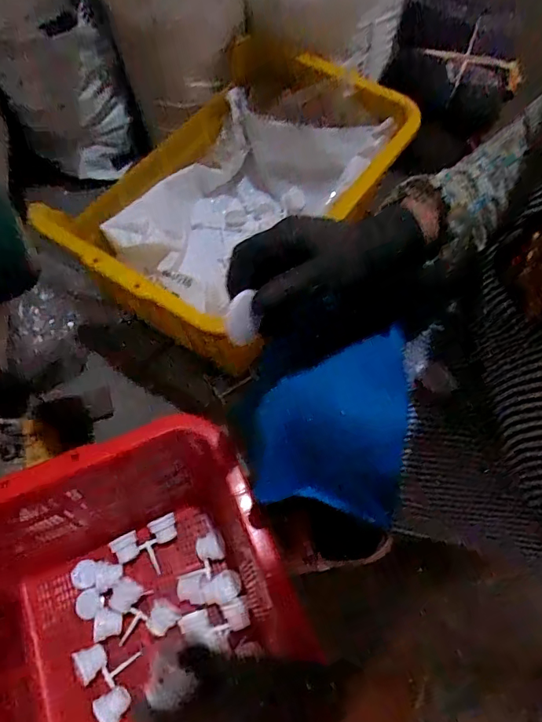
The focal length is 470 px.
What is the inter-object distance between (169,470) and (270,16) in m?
0.91

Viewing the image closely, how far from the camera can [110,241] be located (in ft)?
3.02

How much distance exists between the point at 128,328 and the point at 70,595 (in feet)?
1.62

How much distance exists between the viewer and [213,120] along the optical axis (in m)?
1.07

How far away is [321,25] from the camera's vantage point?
109.3 centimetres

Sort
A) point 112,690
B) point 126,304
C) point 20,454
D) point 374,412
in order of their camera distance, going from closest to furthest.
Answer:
point 374,412
point 112,690
point 20,454
point 126,304

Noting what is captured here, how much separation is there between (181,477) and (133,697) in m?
0.33

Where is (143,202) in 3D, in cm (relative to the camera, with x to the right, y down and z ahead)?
(-26.8, -33.3, 98.4)

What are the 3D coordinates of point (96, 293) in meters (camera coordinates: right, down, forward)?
(-0.340, -0.132, 0.913)

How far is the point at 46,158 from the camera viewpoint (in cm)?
131.2

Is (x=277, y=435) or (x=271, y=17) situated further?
(x=271, y=17)

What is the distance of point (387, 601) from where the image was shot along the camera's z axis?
0.72 metres

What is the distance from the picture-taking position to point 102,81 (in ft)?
3.51

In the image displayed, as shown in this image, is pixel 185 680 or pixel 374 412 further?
pixel 374 412

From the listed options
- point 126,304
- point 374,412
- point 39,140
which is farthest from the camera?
point 39,140

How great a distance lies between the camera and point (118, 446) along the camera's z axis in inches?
23.35

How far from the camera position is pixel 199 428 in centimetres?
61.0

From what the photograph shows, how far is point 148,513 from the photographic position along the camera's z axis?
2.548 feet

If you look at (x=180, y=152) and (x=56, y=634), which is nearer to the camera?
(x=56, y=634)

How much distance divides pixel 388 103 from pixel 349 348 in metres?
0.76

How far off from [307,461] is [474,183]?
29.8 cm

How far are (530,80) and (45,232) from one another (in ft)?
3.58

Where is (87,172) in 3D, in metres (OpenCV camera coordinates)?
(-0.498, -0.513, 1.276)
